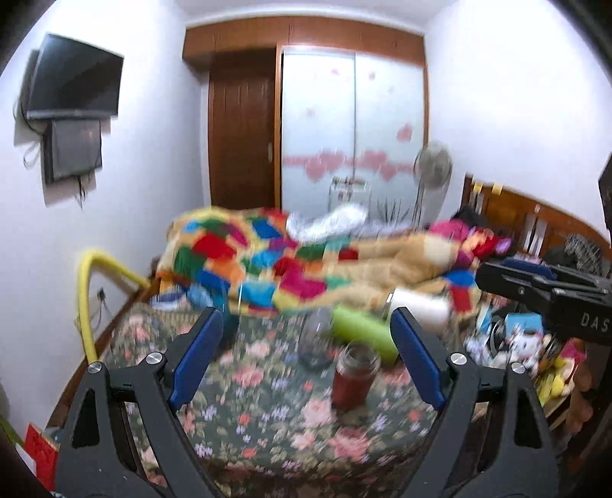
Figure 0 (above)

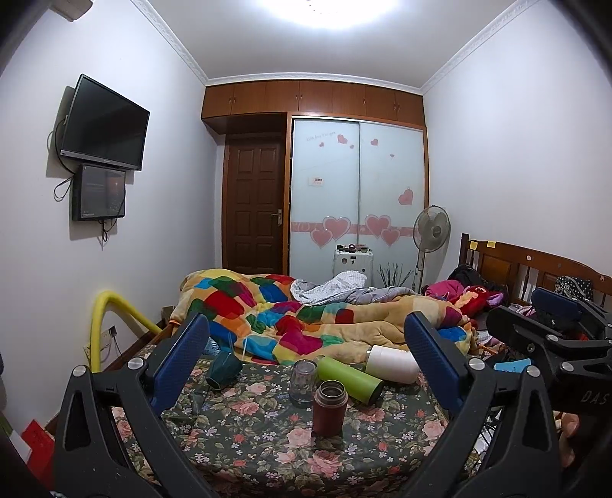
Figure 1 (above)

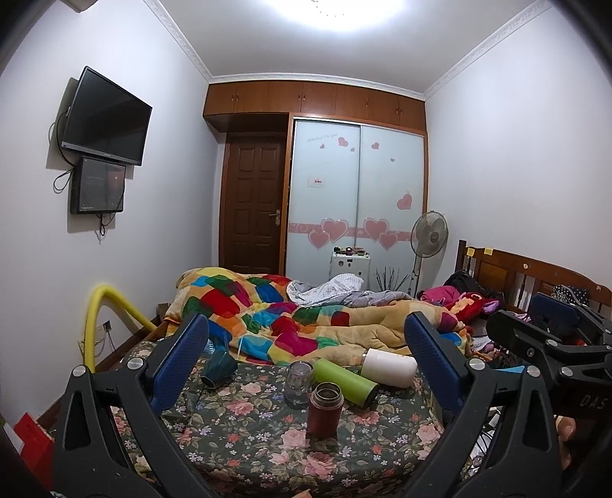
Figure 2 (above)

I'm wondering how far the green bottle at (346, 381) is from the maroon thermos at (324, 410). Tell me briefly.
About 146 mm.
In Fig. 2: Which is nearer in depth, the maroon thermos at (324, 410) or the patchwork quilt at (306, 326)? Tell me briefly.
That would be the maroon thermos.
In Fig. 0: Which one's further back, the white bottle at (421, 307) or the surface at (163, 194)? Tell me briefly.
The surface at (163, 194) is further away.
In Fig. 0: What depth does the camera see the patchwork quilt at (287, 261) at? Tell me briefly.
It's about 874 mm away.
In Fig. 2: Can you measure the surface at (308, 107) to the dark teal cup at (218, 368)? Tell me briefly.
Close to 2494 mm.
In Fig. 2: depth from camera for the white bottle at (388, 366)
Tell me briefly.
Roughly 481 mm from the viewpoint.
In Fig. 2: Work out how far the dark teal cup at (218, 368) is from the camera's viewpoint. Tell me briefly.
Depth: 469 mm.
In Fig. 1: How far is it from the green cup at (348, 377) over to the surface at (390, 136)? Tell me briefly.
2475 mm
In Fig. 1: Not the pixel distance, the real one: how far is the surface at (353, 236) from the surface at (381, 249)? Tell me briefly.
~334 mm
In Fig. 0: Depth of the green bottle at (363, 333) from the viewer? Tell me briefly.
Approximately 411 mm.
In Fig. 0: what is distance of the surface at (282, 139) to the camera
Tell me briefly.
2081 mm or so.
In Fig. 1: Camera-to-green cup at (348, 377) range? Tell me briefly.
Somewhere near 460 mm.
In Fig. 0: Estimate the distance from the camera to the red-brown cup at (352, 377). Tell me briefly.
It's roughly 271 mm from the lens.
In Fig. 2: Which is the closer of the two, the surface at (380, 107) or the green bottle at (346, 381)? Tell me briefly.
The green bottle at (346, 381), by the look of it.
